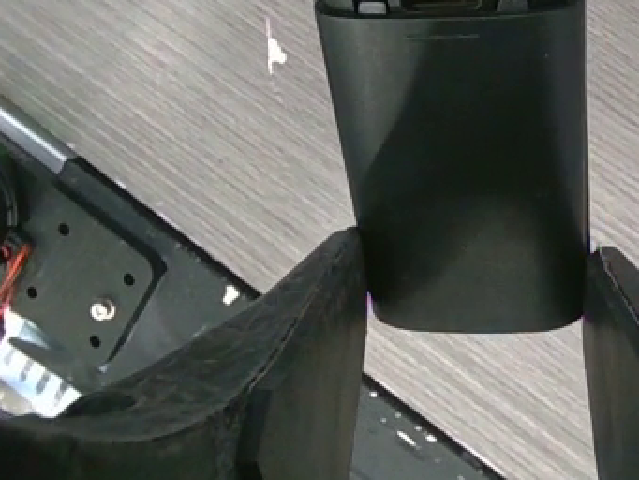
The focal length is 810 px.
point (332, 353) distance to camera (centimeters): 9.6
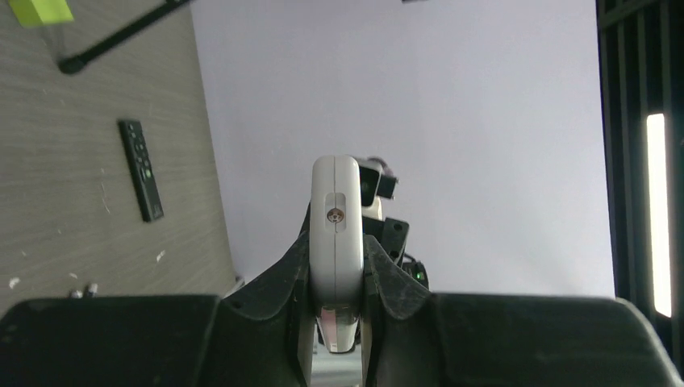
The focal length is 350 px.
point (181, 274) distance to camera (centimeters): 60.6
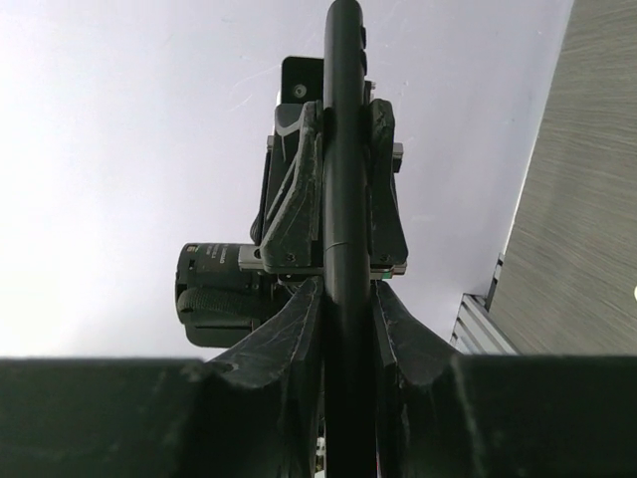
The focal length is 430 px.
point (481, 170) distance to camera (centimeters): 62.9
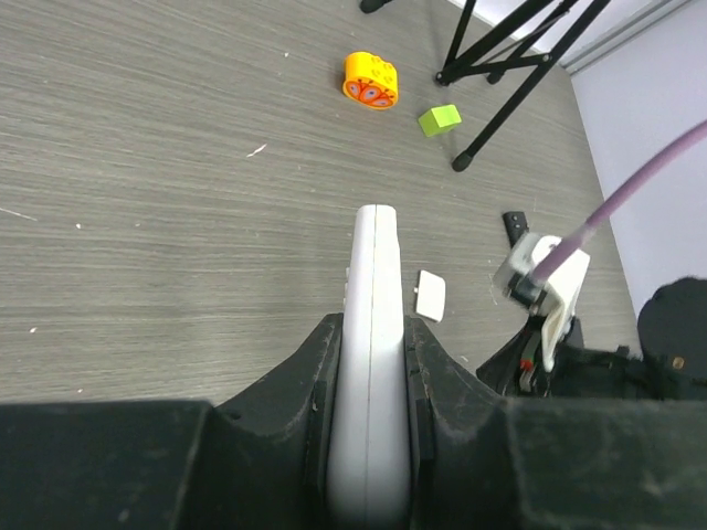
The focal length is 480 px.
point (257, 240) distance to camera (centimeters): 40.2
